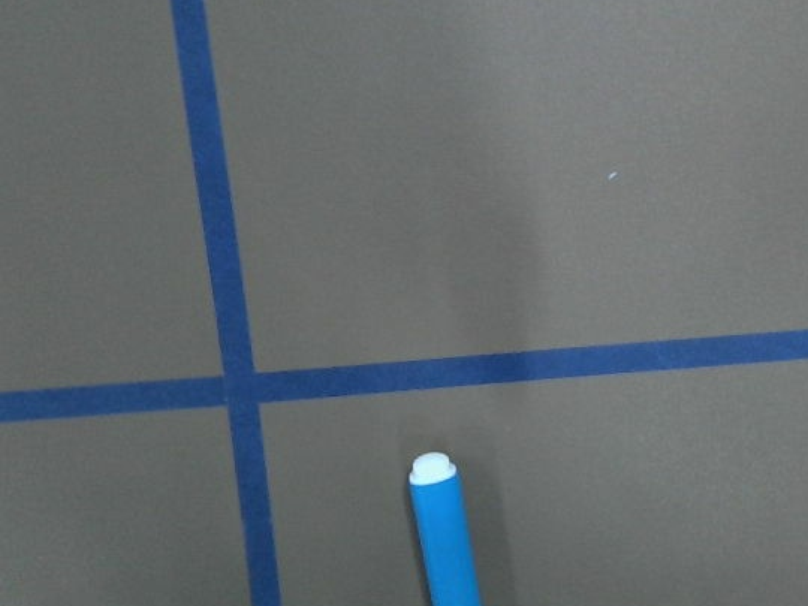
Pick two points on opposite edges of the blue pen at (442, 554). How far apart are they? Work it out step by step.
Real span ≈ 1.5 cm
Endpoints: (424, 558), (470, 549)
Span in pixels = √((470 - 424)² + (558 - 549)²) = 47 px
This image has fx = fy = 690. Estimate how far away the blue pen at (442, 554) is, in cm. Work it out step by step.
Depth = focal length · real span / span in pixels = 690 · 1.5 / 47 = 22.0 cm
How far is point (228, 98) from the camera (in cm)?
21.7
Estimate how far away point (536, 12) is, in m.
0.218
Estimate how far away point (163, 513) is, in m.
0.229
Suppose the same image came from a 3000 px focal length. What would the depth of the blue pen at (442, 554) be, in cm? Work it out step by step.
Depth = focal length · real span / span in pixels = 3000 · 1.5 / 47 = 95.7 cm
